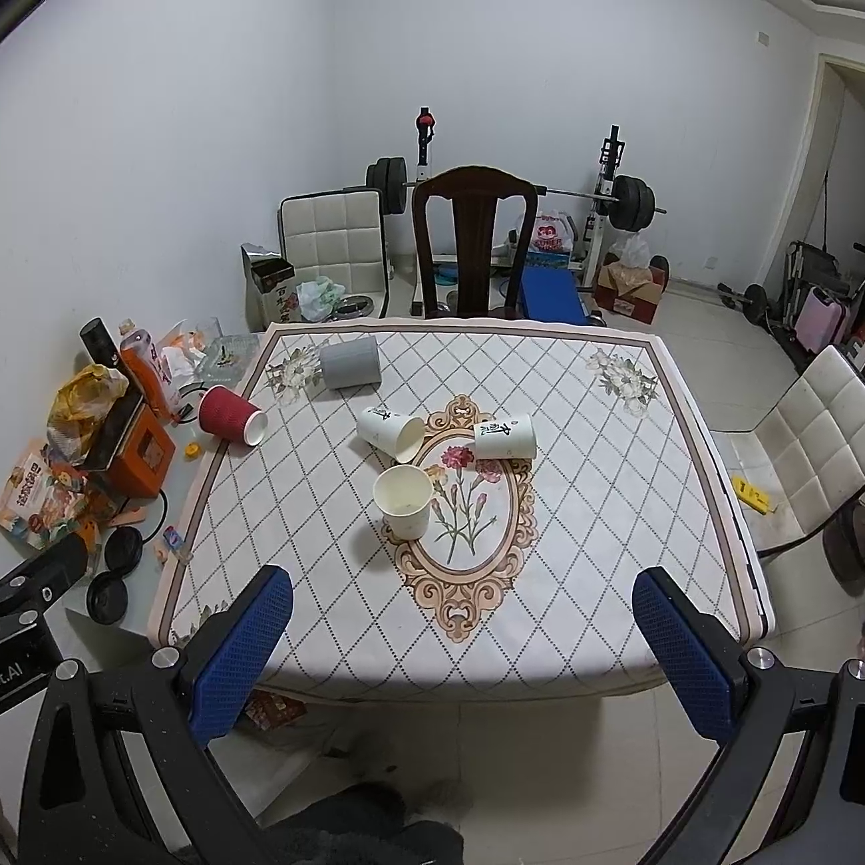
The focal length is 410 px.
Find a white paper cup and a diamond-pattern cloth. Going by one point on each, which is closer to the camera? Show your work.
White paper cup: pixel (403, 491), depth ≈ 52.3 cm
Diamond-pattern cloth: pixel (629, 494), depth ≈ 61.2 cm
Comparison: 52.3 < 61.2
Closer: white paper cup
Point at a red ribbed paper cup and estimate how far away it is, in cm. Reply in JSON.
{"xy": [225, 416], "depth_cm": 60.6}
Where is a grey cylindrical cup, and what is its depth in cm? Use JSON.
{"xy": [348, 364], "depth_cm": 68.4}
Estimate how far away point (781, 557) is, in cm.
117.0
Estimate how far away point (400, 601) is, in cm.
50.1
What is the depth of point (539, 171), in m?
1.988
